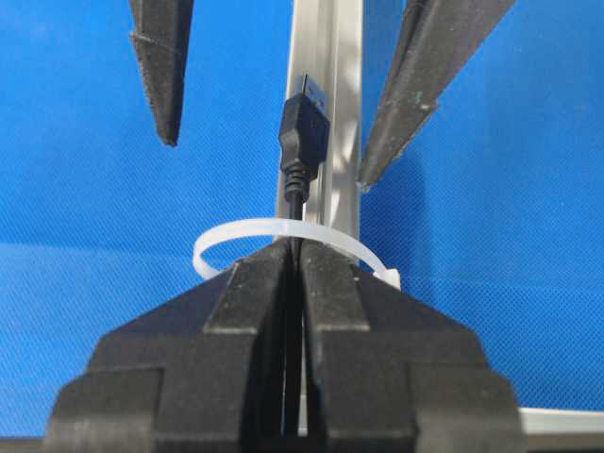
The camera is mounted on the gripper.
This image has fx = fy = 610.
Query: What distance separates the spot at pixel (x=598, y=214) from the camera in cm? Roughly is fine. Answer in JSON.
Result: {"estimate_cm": 25}
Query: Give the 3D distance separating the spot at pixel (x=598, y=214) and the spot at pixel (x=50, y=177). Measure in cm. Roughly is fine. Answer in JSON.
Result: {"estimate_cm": 22}
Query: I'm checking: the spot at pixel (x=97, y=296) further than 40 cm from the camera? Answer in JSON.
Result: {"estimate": false}
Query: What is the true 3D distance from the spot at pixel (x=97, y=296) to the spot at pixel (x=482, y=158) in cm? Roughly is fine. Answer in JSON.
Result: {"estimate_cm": 17}
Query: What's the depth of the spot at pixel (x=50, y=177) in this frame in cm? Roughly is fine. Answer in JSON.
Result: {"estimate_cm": 25}
